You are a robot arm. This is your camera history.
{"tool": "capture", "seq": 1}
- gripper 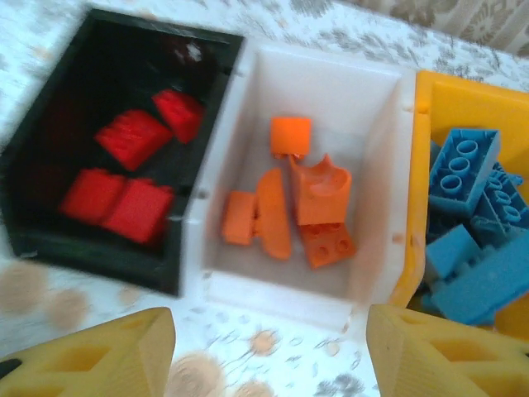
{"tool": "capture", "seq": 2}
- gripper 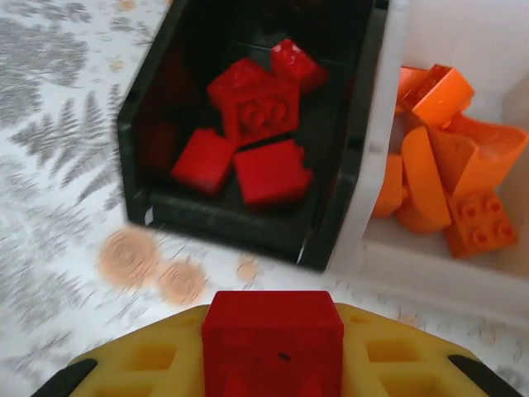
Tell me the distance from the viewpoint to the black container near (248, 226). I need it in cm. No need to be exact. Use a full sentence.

The depth at the black container near (248, 226) is 18 cm.

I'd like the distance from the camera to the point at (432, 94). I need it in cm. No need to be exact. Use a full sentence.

Relative to the camera, the point at (432, 94) sits at a depth of 19 cm.

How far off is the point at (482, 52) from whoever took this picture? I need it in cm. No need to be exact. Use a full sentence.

The camera is separated from the point at (482, 52) by 22 cm.

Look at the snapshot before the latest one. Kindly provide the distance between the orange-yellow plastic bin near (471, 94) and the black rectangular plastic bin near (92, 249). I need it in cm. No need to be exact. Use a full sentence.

Taking depth into account, the orange-yellow plastic bin near (471, 94) and the black rectangular plastic bin near (92, 249) are 27 cm apart.

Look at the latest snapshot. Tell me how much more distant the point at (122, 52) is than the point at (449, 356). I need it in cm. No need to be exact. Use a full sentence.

Along the optical axis, the point at (122, 52) is offset behind the point at (449, 356) by 21 cm.

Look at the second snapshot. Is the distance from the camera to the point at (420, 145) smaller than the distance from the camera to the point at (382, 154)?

no

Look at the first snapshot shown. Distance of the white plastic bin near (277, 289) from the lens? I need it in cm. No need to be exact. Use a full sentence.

From where the picture was taken, the white plastic bin near (277, 289) is about 20 cm away.

